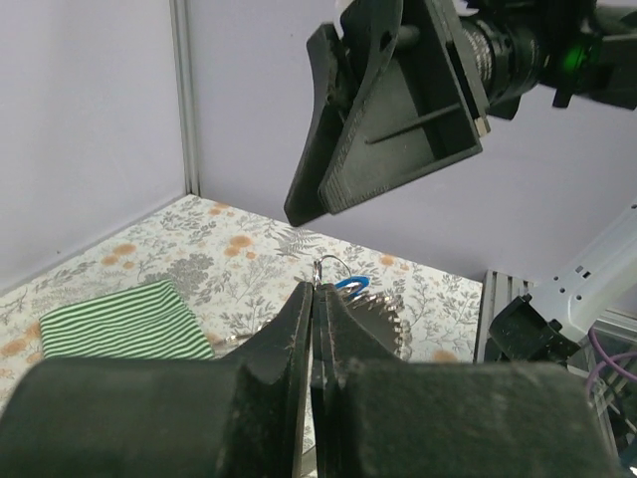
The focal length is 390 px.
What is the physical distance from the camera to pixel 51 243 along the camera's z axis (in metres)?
0.692

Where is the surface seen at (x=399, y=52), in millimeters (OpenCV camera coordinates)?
(36, -89, 178)

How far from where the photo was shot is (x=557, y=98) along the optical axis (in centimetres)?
25.4

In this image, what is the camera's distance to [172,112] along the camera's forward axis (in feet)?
2.860

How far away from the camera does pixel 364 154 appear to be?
0.545 feet

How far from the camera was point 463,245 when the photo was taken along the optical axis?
2.617 feet

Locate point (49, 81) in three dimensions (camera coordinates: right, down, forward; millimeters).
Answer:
(-433, -259, 609)

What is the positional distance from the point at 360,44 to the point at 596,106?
580 millimetres

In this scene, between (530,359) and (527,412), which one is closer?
(527,412)

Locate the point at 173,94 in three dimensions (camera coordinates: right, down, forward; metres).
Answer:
(-0.330, -0.335, 0.860)

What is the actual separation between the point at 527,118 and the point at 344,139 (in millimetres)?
615

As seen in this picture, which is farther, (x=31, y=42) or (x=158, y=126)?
(x=158, y=126)

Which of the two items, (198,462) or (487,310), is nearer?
(198,462)

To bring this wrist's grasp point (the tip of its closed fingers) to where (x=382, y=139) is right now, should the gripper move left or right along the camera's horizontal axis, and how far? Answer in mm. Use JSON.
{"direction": "right", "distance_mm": 31}

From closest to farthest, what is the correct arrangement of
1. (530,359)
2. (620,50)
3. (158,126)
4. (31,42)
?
(620,50) → (530,359) → (31,42) → (158,126)

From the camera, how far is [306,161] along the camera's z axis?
198mm

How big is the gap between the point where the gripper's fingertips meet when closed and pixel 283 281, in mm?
561

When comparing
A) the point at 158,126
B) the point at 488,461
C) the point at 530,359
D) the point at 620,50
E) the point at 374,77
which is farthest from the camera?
the point at 158,126

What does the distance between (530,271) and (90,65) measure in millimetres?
903

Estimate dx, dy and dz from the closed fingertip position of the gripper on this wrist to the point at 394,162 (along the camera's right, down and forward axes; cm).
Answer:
(3.7, -5.5, 2.4)

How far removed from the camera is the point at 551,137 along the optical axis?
648 mm

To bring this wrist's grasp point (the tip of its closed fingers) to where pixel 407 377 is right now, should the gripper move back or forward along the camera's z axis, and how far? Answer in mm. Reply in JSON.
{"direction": "back", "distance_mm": 117}

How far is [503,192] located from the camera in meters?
0.720

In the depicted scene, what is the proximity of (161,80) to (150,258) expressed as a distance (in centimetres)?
38.9

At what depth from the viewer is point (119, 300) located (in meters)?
0.597

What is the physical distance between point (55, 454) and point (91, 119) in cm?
81.2

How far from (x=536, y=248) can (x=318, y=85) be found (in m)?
0.680
